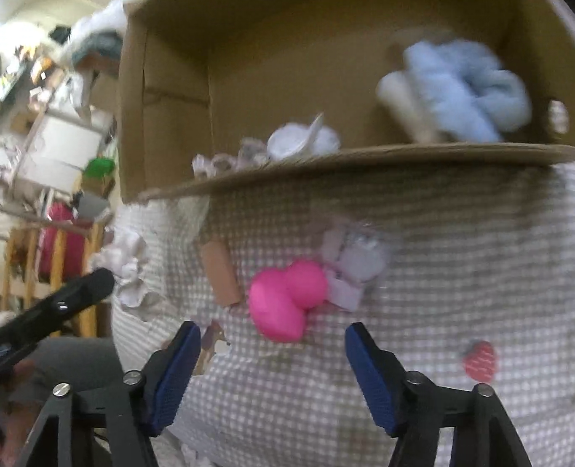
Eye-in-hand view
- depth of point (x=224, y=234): 20 cm
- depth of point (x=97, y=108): 69 cm
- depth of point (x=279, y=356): 16 cm
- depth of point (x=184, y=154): 21 cm
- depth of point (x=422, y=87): 11 cm
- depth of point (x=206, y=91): 23 cm
